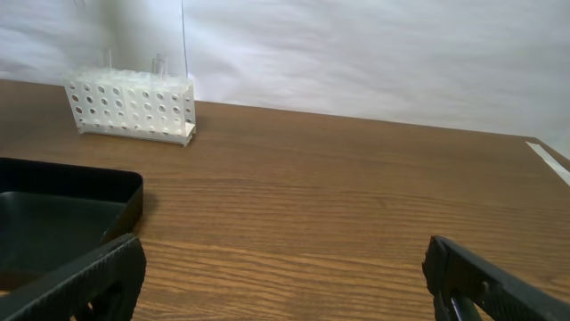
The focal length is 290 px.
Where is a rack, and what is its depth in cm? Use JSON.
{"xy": [132, 106], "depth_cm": 44.7}
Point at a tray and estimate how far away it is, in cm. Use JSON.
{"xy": [61, 222], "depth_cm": 31.4}
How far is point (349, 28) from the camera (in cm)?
54.7
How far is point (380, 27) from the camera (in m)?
0.544
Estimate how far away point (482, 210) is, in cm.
41.7
